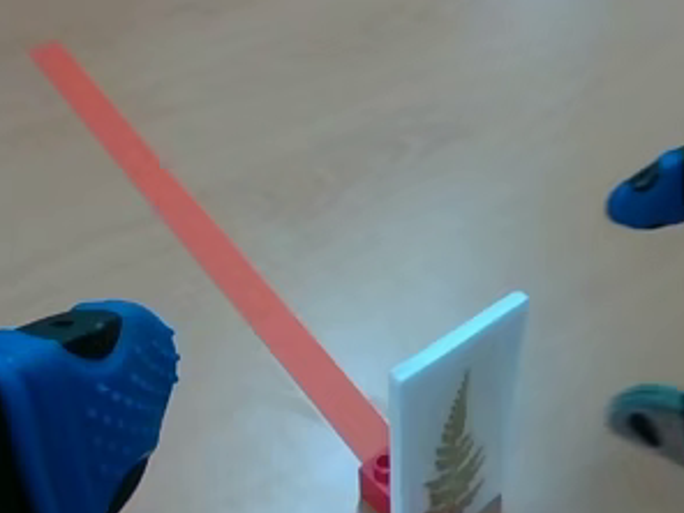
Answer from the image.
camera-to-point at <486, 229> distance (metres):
0.469
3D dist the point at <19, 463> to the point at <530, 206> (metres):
0.412
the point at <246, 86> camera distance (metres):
0.550
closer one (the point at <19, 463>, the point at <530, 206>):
point at <19, 463>
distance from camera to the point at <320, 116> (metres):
0.532
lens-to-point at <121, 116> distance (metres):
0.528
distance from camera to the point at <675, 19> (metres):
0.618
